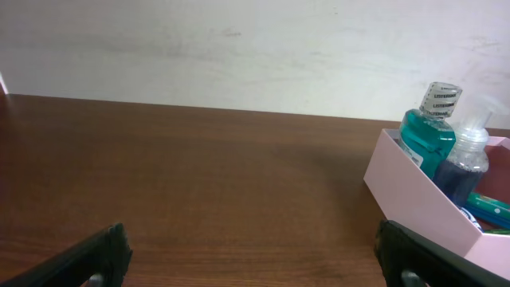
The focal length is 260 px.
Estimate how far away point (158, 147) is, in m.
0.454
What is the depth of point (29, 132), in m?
0.468
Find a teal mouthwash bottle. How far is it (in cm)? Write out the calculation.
Pixel: (427, 135)
Edges: (413, 160), (452, 84)
Span in pixels = √((452 - 413)² + (160 - 84)²) = 85 px
Physical span ≈ 9.5 cm
Distance from the camera = focal length · physical span / span in pixels = 260 · 9.5 / 85 = 29.1 cm
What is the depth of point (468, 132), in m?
0.301
